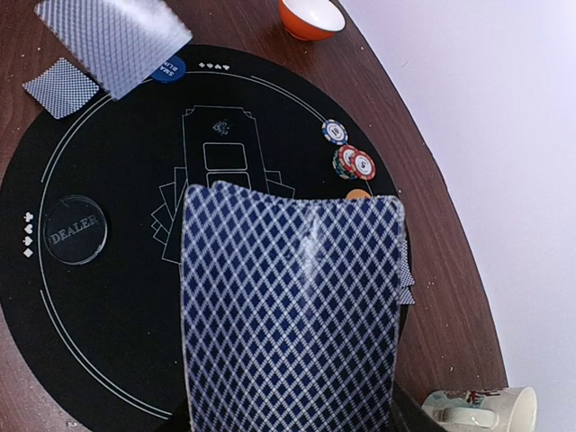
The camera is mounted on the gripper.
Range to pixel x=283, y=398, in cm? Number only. 6.1
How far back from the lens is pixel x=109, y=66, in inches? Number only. 5.0
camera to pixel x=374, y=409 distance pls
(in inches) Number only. 2.5
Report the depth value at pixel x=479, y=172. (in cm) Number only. 45.1
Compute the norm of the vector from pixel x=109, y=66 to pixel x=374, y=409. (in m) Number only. 0.183
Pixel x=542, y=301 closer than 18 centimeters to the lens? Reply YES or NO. NO
